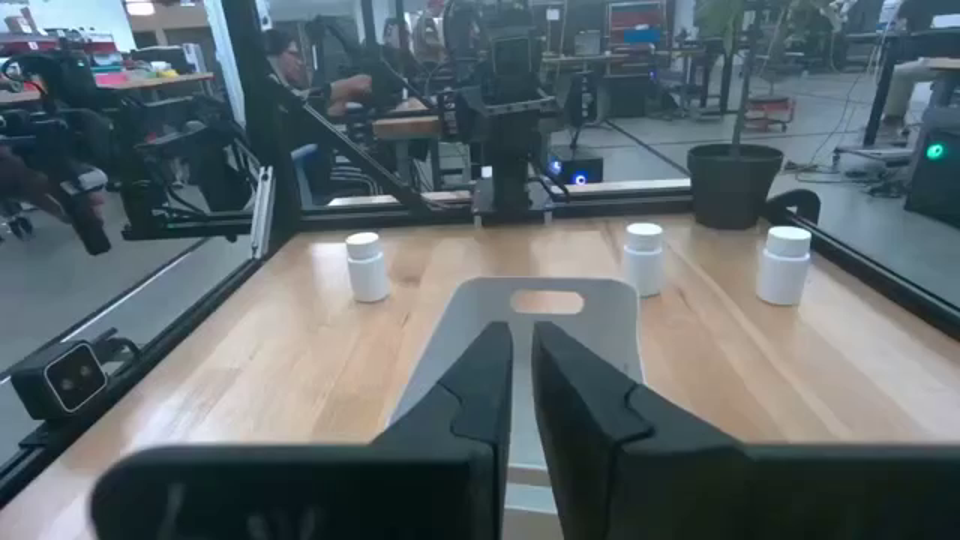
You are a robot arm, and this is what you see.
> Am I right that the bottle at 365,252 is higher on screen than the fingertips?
yes
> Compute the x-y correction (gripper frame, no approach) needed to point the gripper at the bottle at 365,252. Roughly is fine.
left 135 millimeters and down 111 millimeters
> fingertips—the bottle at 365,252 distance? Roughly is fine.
roughly 439 millimeters
